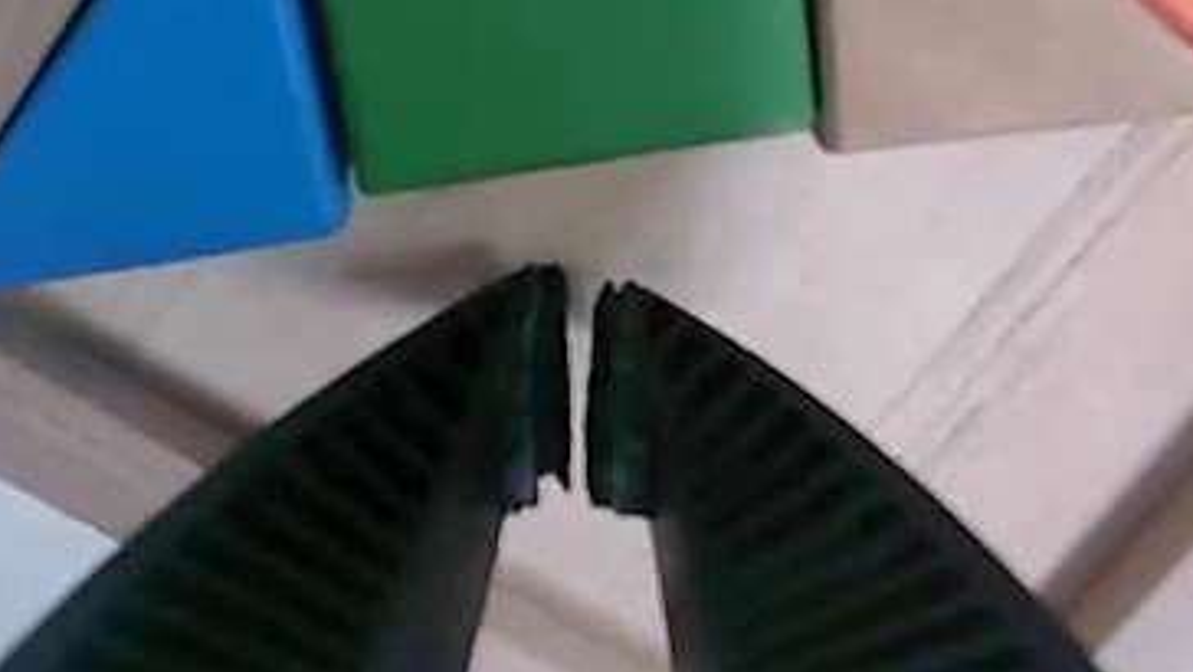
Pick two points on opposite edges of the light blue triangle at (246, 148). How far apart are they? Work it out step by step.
Real size ≈ 2.5 cm
Edge pixels: (71, 35), (346, 213)
Apparent size = sqrt((346 - 71)^2 + (213 - 35)^2) = 328 px
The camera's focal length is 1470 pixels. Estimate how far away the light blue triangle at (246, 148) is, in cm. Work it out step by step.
Distance = focal length * real size / apparent size = 1470 * 2.5 / 328 = 11.2 cm
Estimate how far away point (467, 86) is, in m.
0.114
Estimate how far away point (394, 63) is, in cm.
11.3
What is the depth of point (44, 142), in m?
0.115
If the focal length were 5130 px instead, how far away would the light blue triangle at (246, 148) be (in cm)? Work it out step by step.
Distance = focal length * real size / apparent size = 5130 * 2.5 / 328 = 39.1 cm
